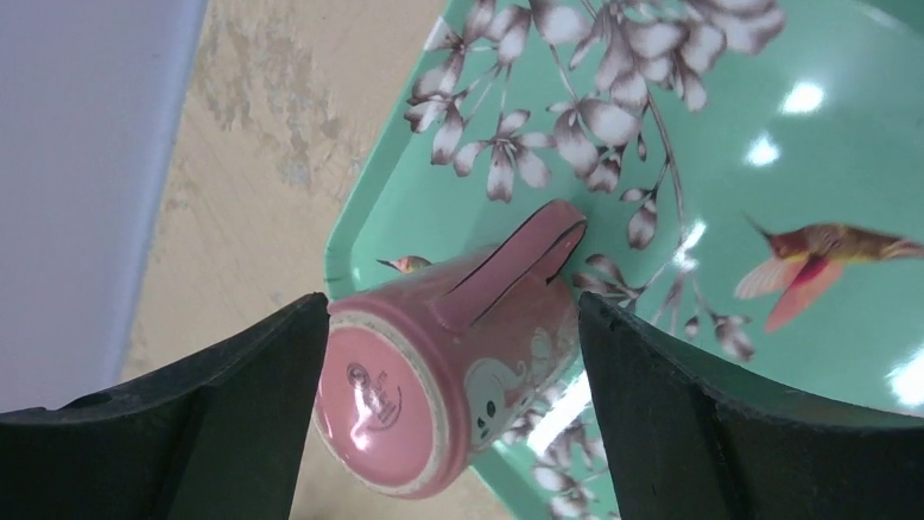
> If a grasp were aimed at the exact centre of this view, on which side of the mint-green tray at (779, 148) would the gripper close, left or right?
left
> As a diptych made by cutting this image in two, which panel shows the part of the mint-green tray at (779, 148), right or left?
right
